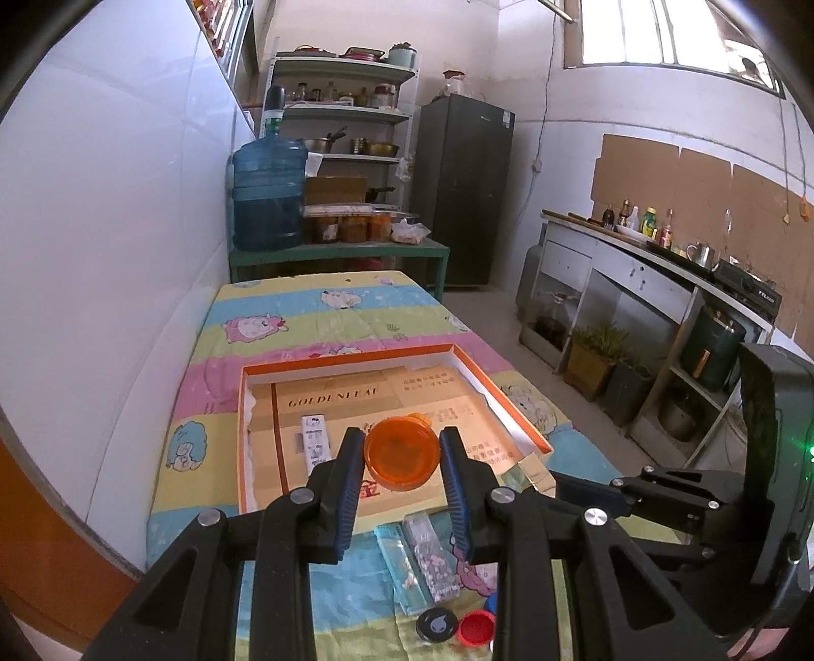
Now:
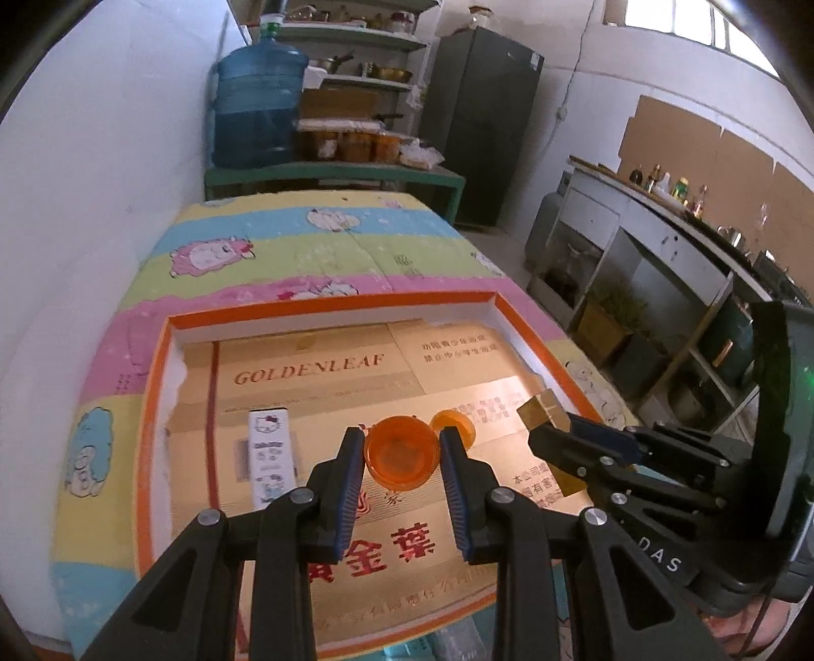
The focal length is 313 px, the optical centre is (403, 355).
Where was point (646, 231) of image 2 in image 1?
[615, 267]
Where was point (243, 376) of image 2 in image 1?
[293, 402]
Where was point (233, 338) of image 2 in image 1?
[284, 381]
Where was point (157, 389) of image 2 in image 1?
[242, 406]
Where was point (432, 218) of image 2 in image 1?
[417, 291]
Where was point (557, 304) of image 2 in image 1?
[546, 349]
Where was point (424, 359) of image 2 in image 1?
[404, 389]
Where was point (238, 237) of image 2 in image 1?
[272, 315]
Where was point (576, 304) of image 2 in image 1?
[563, 346]
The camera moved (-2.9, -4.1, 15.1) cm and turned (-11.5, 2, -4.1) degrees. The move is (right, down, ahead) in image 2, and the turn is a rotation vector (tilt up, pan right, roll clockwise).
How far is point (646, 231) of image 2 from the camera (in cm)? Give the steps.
In image 1: (615, 267)
Lens distortion: too large to triangulate
Depth by eye ≈ 83.1 cm
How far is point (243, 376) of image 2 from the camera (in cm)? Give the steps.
In image 1: (293, 402)
Lens distortion: too large to triangulate
Depth by eye ≈ 20.5 cm
